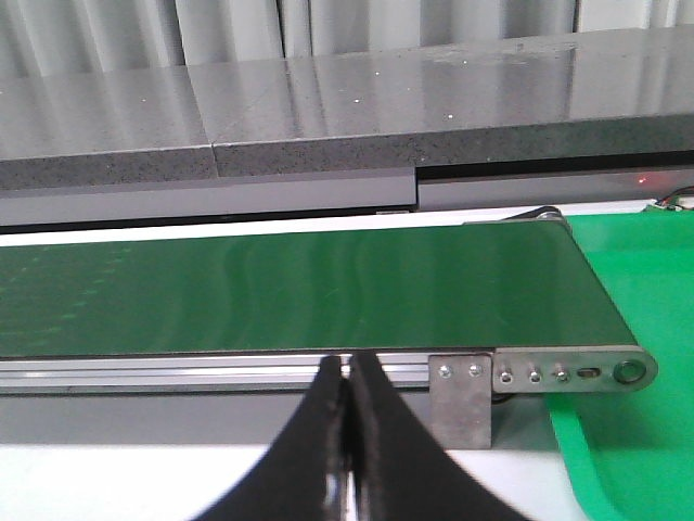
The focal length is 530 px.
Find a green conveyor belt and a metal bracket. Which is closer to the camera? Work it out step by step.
Green conveyor belt: at (497, 282), depth: about 34.3 cm
Metal bracket: at (459, 377), depth: about 29.3 cm
Compare the depths: 29.3 < 34.3
Closer: metal bracket
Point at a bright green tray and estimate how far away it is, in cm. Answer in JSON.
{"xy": [627, 444], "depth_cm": 30.6}
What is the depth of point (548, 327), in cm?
29.8
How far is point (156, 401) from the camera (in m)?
0.38
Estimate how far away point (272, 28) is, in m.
1.13
